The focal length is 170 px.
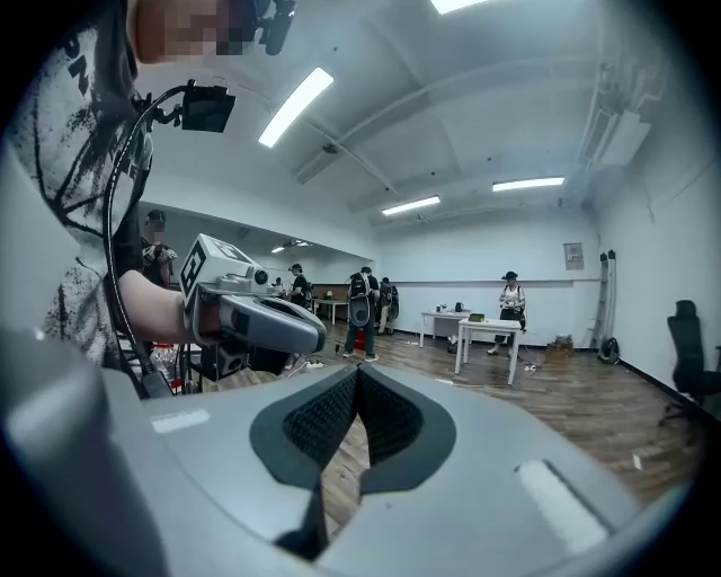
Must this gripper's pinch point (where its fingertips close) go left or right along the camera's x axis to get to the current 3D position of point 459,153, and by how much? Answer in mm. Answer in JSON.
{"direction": "right", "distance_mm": 1636}

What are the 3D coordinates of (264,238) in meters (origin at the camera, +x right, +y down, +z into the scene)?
(-3.366, -1.426, 5.332)

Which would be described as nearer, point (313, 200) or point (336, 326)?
point (313, 200)

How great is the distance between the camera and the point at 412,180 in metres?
3.095

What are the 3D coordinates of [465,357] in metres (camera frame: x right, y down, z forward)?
(1.705, 1.282, 2.391)

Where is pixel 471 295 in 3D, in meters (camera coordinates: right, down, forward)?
(2.515, 0.372, 3.500)

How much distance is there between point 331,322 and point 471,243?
14.601ft

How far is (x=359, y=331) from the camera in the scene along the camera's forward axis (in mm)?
3131

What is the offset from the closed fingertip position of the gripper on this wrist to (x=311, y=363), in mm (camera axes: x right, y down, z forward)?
(-737, 1191, 2213)

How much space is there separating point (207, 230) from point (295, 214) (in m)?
3.920

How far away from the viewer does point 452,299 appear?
12.296ft

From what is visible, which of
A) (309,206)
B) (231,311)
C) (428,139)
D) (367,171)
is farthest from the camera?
(309,206)

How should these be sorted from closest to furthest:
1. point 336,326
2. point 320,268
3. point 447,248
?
point 447,248 < point 336,326 < point 320,268

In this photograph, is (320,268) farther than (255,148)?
Yes

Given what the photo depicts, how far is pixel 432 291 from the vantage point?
402.3 centimetres

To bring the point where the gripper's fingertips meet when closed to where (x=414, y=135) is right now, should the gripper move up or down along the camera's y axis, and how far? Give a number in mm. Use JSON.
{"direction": "up", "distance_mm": 2240}

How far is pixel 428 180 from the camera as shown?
298.8 centimetres

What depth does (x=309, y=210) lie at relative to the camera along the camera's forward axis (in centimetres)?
322.6

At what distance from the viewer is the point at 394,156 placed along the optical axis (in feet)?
8.264

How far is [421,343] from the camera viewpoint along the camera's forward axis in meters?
3.293

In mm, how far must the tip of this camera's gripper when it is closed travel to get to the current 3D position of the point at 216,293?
143

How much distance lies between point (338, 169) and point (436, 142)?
1.753 metres

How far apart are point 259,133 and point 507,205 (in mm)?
5191

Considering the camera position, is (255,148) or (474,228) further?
(474,228)

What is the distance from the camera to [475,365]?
2229 millimetres

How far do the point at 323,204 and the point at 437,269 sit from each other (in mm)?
3046

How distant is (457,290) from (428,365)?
2.095 m
